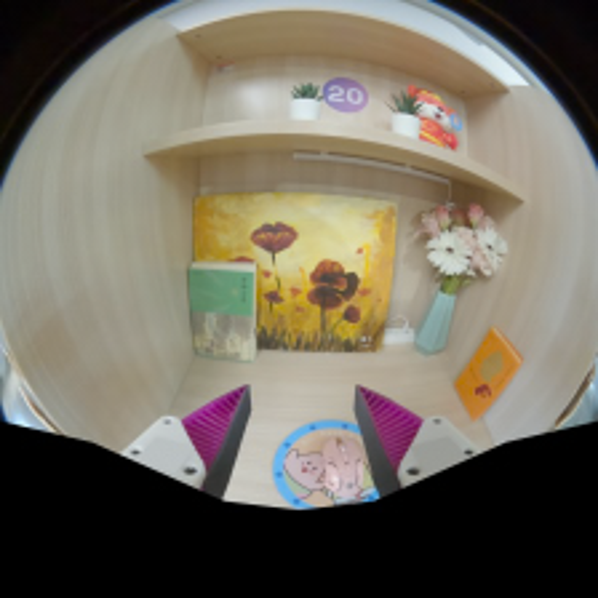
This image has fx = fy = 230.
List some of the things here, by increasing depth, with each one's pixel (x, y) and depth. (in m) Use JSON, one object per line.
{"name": "round blue cartoon coaster", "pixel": [324, 463], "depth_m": 0.340}
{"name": "pink and white flower bouquet", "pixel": [463, 246], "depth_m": 0.415}
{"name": "green book", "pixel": [222, 294], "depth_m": 0.530}
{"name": "yellow poppy painting", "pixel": [324, 262], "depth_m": 0.541}
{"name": "light blue vase", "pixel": [431, 337], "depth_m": 0.555}
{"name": "white power strip", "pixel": [391, 335], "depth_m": 0.645}

